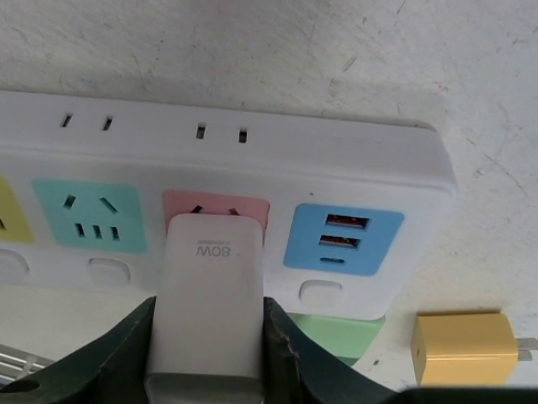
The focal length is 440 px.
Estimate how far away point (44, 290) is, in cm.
24.4
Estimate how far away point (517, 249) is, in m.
0.183
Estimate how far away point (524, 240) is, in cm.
17.9
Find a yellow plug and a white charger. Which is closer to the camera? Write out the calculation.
Yellow plug: at (458, 350), depth ≈ 21.2 cm
White charger: at (203, 368), depth ≈ 11.1 cm
Compare the depths: 11.1 < 21.2
Closer to the camera: white charger
